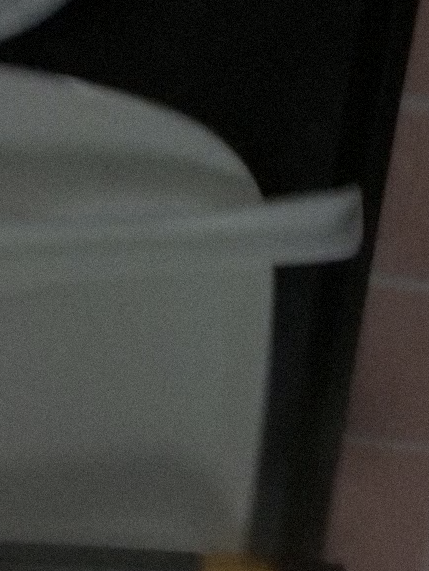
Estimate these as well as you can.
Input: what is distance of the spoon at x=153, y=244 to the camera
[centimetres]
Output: 23 centimetres
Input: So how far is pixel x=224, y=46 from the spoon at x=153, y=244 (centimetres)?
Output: 5 centimetres
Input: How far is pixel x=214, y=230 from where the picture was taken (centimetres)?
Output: 22 centimetres
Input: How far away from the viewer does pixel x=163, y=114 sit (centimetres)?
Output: 21 centimetres
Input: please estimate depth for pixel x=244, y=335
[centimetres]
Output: 23 centimetres
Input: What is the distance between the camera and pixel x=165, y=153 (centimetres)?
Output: 21 centimetres
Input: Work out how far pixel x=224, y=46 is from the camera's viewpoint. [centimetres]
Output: 22 centimetres
